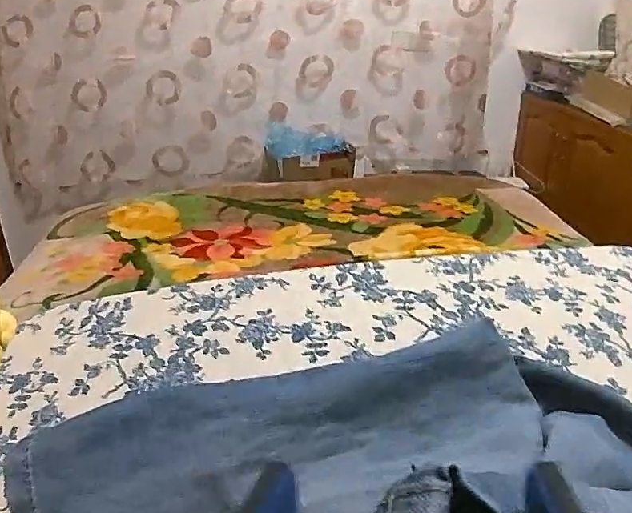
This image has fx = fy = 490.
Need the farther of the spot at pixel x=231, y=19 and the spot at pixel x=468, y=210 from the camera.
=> the spot at pixel x=231, y=19
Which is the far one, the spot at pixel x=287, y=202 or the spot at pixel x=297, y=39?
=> the spot at pixel x=297, y=39
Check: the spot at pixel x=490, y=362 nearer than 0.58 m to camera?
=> yes
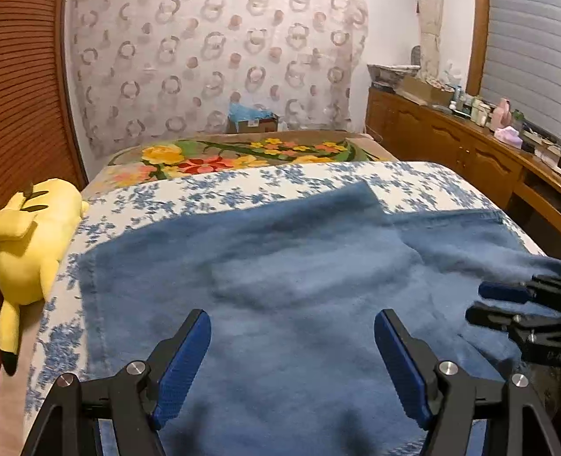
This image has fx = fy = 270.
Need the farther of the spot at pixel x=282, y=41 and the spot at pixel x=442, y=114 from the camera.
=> the spot at pixel x=282, y=41
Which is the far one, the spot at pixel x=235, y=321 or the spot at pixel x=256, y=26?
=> the spot at pixel x=256, y=26
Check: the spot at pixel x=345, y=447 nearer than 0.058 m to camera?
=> no
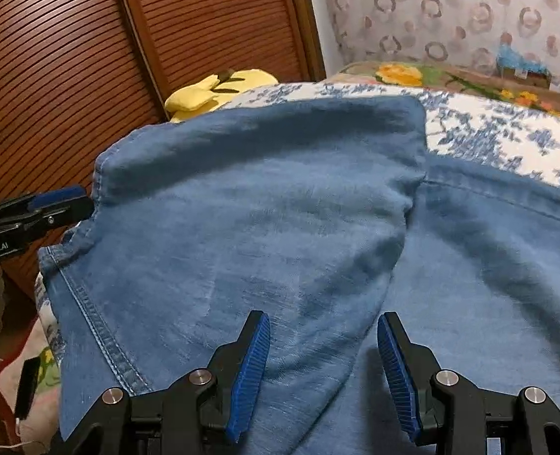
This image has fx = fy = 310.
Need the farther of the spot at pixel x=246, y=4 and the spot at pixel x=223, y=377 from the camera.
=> the spot at pixel x=246, y=4
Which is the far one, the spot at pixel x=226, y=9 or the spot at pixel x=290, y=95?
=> the spot at pixel x=226, y=9
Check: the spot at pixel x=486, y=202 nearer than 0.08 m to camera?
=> no
